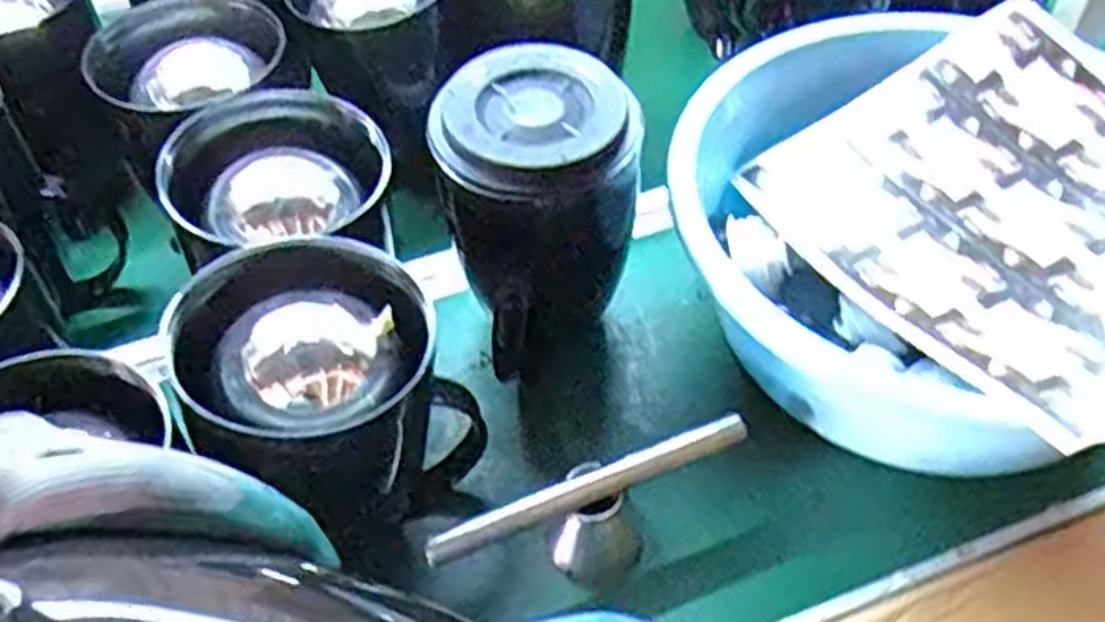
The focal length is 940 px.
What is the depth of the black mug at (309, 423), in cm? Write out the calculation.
Opposite edges: (194, 274), (464, 477)
True size ≈ 19.1 cm
Size in the image = √((464 - 194)² + (477 - 274)²) = 338 px
Depth = focal length × true size / size in the image = 940 × 19.1 / 338 = 53.1 cm
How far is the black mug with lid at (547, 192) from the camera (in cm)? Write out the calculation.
Opposite edges: (510, 45), (580, 327)
True size ≈ 18.7 cm
Size in the image = √((580 - 510)² + (327 - 45)²) = 291 px
Depth = focal length × true size / size in the image = 940 × 18.7 / 291 = 60.4 cm
